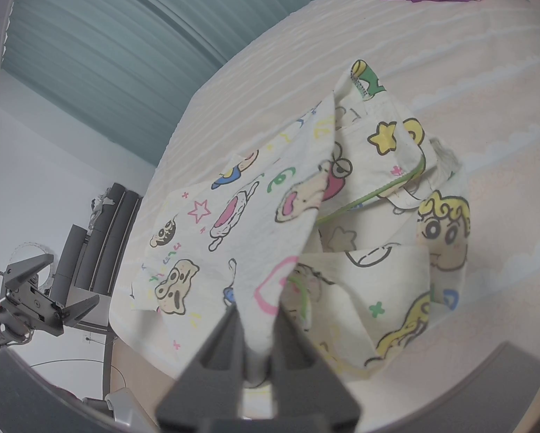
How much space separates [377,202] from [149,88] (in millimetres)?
1996

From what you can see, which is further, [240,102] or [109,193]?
[109,193]

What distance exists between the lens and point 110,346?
1211mm

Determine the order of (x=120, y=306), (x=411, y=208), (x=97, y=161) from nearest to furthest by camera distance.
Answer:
(x=411, y=208), (x=120, y=306), (x=97, y=161)

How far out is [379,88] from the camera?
0.105 meters

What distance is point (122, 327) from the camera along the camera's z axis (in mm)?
299

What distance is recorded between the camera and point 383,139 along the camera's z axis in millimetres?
103

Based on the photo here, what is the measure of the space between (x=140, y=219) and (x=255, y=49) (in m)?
0.868

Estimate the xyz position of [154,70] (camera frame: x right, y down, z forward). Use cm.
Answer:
(-98.1, -127.3, 108.7)

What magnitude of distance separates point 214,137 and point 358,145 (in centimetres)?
34.7

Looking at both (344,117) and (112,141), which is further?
(112,141)

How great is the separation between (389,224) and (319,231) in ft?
0.165

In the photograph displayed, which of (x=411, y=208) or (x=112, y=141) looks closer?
(x=411, y=208)

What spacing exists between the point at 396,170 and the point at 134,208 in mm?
2281

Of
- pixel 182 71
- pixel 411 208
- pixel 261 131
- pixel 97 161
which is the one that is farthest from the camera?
pixel 97 161

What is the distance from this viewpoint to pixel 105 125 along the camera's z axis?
138.2 cm

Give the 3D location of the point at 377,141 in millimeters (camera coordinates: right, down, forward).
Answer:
(72, -48, 106)

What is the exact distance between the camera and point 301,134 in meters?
0.123

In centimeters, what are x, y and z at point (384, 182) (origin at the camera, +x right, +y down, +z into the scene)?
(7.5, -2.1, 10.6)

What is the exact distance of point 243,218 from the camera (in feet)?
0.406

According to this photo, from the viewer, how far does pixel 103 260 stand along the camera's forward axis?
1.303 m

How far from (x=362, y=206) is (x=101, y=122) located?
249.8cm

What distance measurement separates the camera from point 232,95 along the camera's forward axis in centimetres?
45.1
